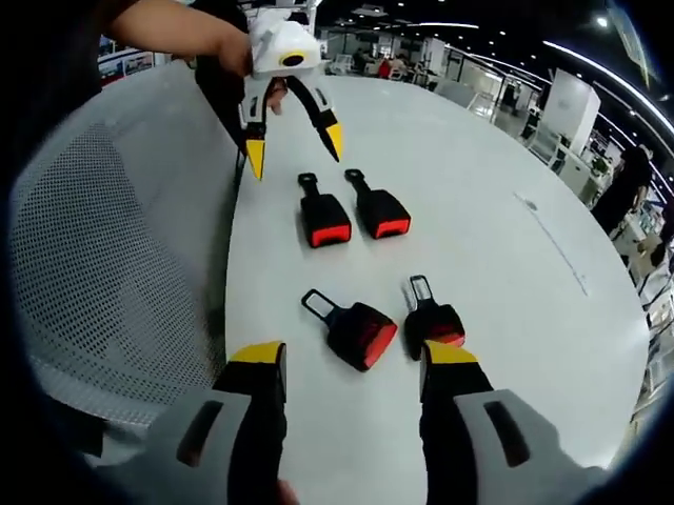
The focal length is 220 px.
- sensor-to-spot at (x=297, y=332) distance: 19cm
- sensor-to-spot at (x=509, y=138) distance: 73cm
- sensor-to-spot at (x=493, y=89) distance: 239cm
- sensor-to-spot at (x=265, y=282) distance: 22cm
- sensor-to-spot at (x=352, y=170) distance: 35cm
